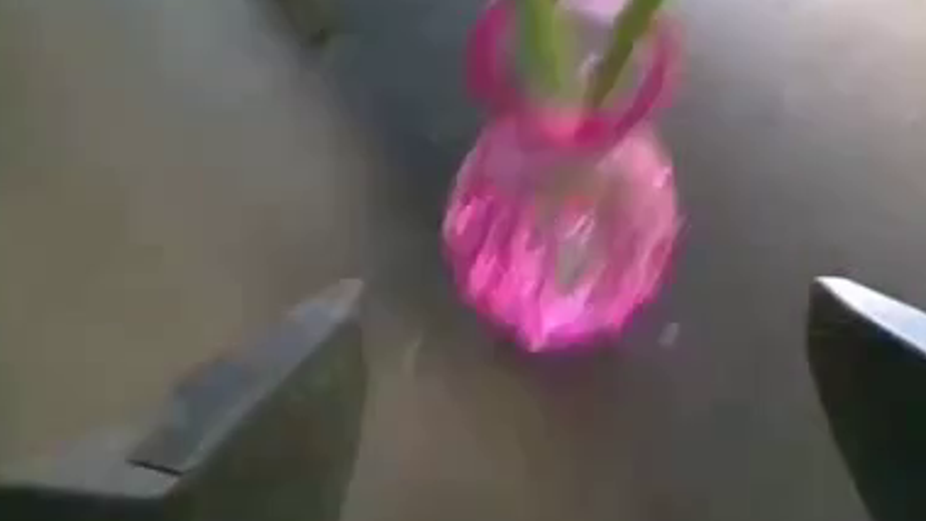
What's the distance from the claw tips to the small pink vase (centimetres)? approx. 6.5cm
